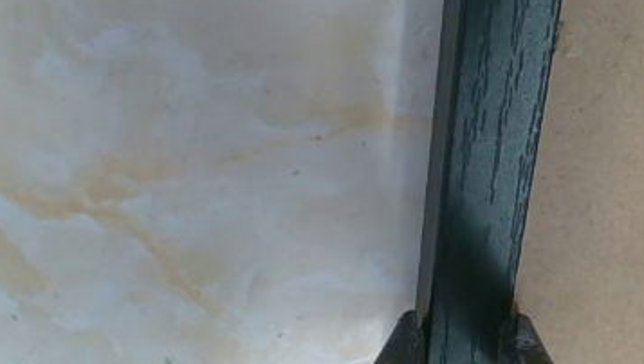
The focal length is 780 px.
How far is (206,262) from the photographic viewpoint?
14.9 centimetres

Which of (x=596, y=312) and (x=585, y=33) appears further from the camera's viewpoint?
(x=596, y=312)

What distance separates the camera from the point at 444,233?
13.4cm

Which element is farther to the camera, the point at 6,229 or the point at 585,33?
the point at 6,229

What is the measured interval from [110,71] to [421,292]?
0.066 m

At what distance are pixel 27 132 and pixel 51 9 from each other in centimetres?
2.1

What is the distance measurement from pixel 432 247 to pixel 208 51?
50 millimetres

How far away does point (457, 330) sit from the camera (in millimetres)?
142

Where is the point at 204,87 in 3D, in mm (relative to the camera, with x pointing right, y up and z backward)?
(-18, 15, -135)

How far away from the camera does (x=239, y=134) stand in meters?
0.138

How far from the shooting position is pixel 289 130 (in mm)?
138

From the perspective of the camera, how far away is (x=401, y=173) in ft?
0.465

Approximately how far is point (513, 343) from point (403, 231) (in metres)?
0.034

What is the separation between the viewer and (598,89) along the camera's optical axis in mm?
129

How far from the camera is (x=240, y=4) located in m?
0.128

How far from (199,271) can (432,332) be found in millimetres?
45

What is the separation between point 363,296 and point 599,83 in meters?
0.061

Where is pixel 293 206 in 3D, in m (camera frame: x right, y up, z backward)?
(-0.005, -0.005, -0.144)

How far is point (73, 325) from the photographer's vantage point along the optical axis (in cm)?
15.4

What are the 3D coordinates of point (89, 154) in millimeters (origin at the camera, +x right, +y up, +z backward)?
(-38, 4, -139)
